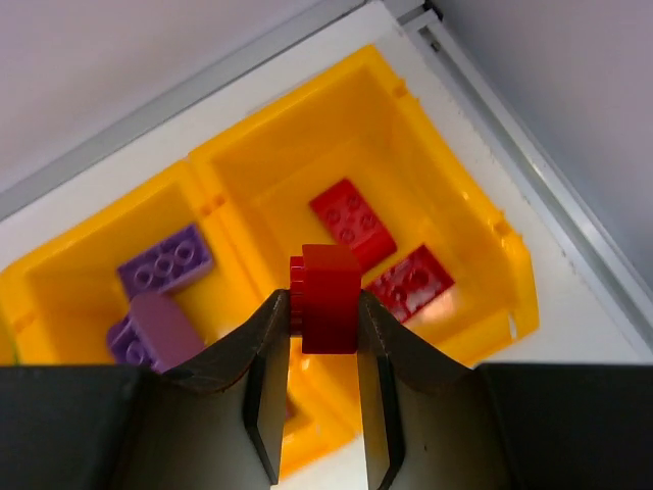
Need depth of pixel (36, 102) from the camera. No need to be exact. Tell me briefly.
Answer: About 11 in.
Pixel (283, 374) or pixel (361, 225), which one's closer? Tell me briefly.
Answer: Looks like pixel (283, 374).
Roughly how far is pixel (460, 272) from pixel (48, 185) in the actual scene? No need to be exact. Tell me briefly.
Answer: Roughly 13 in in a straight line.
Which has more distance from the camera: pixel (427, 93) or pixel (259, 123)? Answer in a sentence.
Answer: It's pixel (427, 93).
